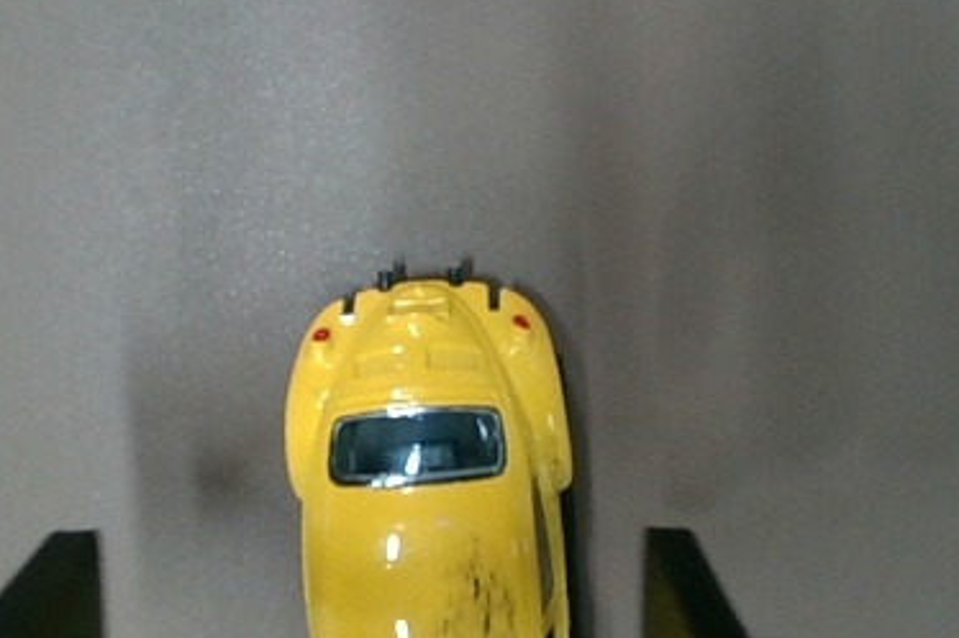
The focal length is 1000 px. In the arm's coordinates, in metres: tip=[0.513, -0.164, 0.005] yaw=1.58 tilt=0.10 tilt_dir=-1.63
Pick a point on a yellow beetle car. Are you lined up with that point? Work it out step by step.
Yellow beetle car: pixel (434, 582)
Going straight down, the gripper lands at: (373, 555)
Offset right in the picture ~ 0.013 m
Offset up in the picture ~ 0.005 m (measured parallel to the ground, though from here the point appears below the landing spot)
Picture right, in the arm's axes = (cos(yaw), sin(yaw)) = (cos(1.58), sin(1.58)) = (-0.009, 1.000)
Picture up, in the arm's axes = (-sin(yaw), cos(yaw)) = (-1.000, -0.009)
Move = offset right * picture right + offset up * picture up = 0.013 * (-0.009, 1.000) + 0.005 * (-1.000, -0.009) = (-0.005, 0.013) m
New position = tip + move = (0.513, -0.164) + (-0.005, 0.013) = (0.508, -0.151) m
Distance to move = sqrt((-0.005)**2 + 0.013**2) = 0.014 m
Lined up (within 0.02 m)? 0.014 < 0.02, so yes
